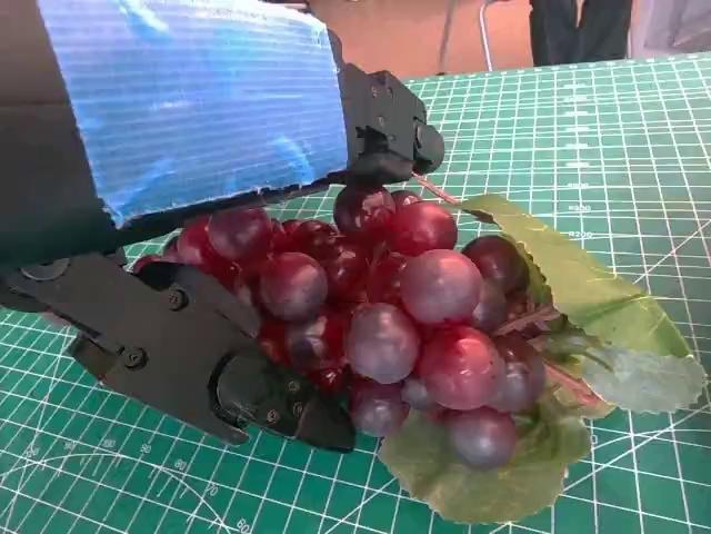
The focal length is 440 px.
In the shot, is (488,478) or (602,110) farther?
(602,110)

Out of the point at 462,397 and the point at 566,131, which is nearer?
the point at 462,397

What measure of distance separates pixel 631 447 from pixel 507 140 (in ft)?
0.52

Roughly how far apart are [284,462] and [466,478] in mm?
55

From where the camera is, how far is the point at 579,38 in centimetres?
118.9

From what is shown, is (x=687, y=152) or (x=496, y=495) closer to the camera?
(x=496, y=495)

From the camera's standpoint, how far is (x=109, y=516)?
0.446 feet

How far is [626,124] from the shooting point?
8.34 inches

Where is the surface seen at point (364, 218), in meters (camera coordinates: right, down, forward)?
(0.003, -0.014, 0.119)

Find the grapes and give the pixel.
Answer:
[409, 304]

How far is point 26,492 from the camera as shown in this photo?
0.15m

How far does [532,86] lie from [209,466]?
25.7 centimetres

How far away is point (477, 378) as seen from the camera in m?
0.09

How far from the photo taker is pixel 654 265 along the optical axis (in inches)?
6.08

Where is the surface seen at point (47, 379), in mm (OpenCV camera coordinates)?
(-128, 46, 180)

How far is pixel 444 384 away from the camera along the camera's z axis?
0.09 m

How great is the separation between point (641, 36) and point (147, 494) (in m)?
1.96

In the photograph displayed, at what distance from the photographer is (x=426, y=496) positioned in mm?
115
